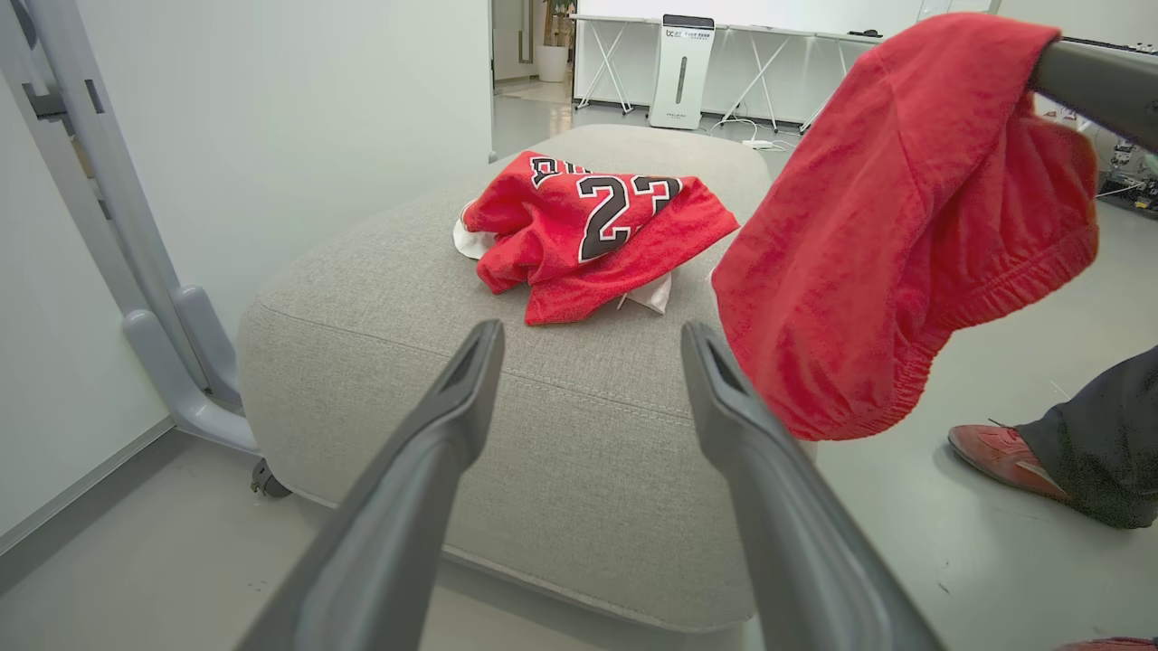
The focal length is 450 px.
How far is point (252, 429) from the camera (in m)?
0.446
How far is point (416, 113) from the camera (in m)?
0.944
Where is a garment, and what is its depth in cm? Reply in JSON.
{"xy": [918, 229], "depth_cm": 16.4}
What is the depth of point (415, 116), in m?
0.945
